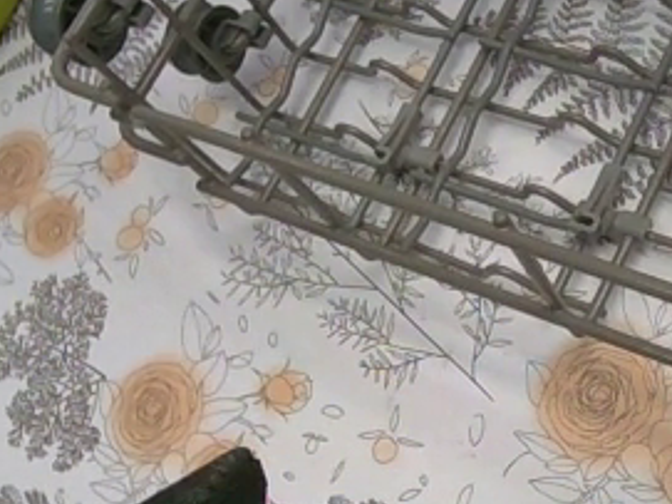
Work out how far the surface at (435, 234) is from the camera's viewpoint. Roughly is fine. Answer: 36 cm
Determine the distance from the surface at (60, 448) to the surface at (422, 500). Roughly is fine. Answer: 15 cm
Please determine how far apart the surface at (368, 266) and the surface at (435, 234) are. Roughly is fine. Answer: 3 cm
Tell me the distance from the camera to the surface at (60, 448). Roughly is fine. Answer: 40 cm
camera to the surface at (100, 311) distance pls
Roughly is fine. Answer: 41 cm
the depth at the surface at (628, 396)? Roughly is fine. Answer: 30 cm
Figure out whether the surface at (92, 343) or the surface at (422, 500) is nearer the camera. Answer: the surface at (422, 500)
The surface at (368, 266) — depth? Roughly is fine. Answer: 37 cm
